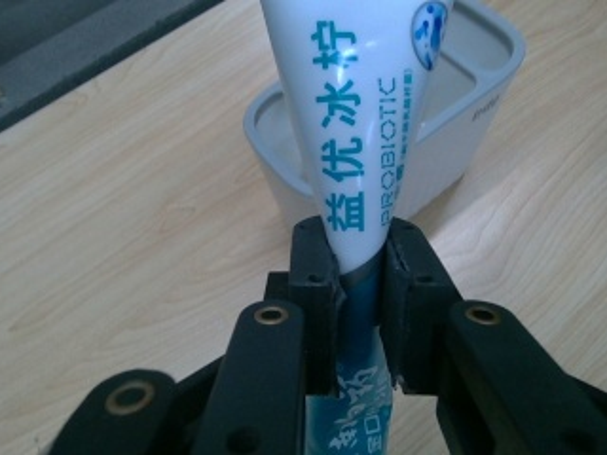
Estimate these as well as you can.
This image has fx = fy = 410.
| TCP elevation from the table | 0.171 metres |
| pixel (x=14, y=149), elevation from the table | 0.000 metres |
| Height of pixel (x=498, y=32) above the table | 0.110 metres |
